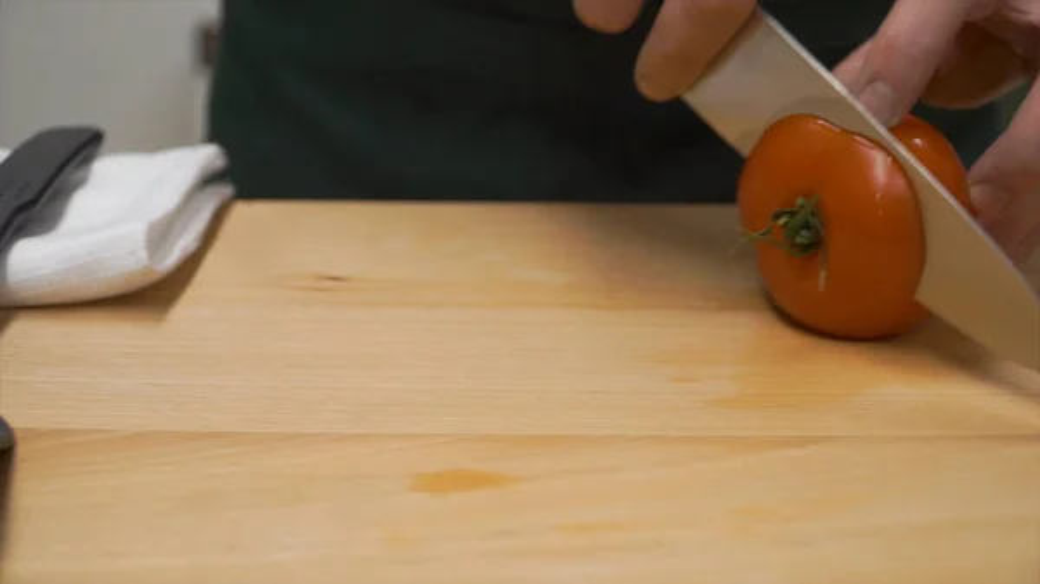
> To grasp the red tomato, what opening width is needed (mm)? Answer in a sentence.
The width across the red tomato works out to 73 mm.
